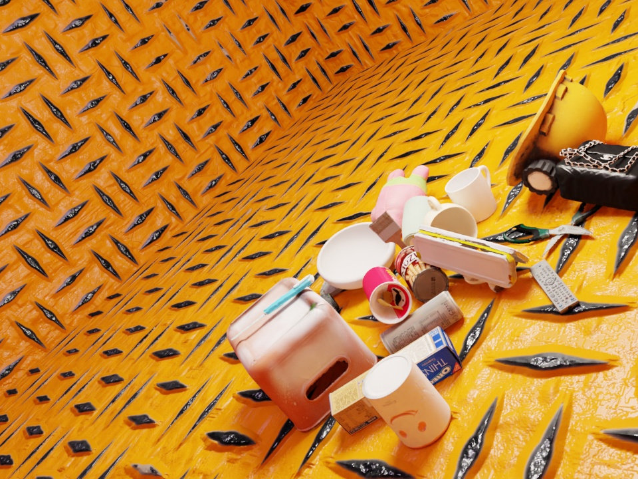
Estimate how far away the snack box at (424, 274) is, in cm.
113.5
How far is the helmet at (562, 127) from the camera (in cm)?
114.4
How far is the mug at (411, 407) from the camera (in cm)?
83.6
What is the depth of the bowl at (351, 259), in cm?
131.6
